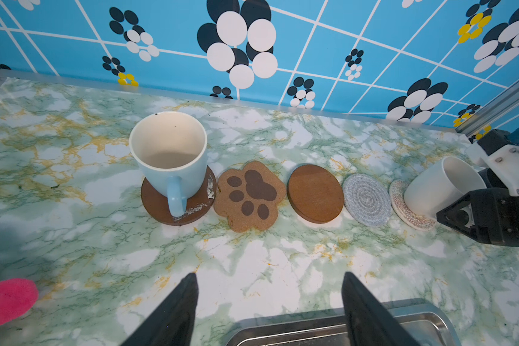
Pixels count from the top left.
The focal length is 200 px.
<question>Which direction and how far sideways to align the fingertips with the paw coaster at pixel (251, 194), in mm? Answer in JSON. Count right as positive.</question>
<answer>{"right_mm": -25}</answer>
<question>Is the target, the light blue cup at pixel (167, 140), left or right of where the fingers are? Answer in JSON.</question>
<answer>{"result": "left"}</answer>
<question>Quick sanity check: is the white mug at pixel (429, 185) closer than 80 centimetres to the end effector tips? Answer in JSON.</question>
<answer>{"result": true}</answer>
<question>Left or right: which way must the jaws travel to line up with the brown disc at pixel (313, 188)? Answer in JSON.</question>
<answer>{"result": "right"}</answer>
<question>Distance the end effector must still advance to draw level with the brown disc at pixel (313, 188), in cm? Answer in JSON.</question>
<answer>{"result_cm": 26.4}</answer>
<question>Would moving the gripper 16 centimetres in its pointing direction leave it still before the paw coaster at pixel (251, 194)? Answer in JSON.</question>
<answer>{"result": true}</answer>
